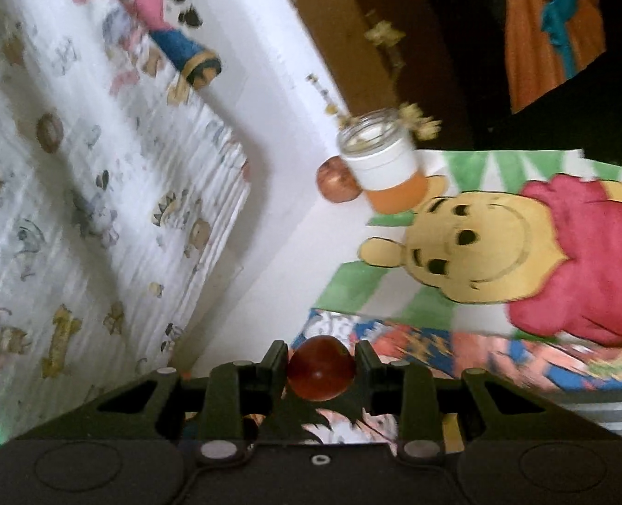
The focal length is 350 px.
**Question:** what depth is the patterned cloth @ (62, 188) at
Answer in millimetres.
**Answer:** 253mm

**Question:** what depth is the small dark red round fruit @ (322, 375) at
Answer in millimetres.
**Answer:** 132mm

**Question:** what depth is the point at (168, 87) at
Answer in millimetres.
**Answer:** 299mm

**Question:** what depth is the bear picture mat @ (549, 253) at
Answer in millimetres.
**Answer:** 269mm

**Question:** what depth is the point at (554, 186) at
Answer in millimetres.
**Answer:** 304mm

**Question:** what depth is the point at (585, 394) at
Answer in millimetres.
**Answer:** 165mm

